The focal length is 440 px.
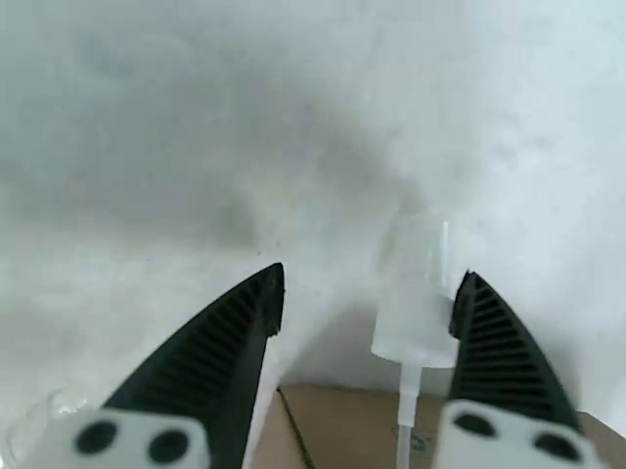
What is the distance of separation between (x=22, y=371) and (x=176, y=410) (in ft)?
0.260

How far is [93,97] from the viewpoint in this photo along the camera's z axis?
12.2 centimetres

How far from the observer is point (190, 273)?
0.466 ft

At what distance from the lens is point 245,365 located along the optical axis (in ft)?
0.336

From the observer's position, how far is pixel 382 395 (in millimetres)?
175

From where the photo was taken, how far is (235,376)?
0.096 metres

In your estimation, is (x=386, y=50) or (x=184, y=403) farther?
(x=386, y=50)

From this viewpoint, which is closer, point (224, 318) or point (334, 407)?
point (224, 318)

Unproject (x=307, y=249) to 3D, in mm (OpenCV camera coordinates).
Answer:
(-5, 5, 154)

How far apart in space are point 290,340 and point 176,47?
10.2cm

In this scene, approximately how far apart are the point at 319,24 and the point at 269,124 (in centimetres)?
3.5

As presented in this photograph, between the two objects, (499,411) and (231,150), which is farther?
(231,150)

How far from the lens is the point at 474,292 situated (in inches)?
4.81

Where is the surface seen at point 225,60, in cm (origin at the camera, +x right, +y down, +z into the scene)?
(-2.8, -5.2, 13.0)

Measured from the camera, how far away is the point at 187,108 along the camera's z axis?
0.130 m

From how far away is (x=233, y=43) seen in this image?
0.428 ft

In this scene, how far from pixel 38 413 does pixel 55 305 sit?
3.6 cm

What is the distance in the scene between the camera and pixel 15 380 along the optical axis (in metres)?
0.132

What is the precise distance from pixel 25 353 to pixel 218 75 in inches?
3.96

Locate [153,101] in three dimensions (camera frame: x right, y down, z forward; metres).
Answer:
(-0.048, -0.038, 0.127)

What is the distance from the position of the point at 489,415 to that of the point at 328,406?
0.085m
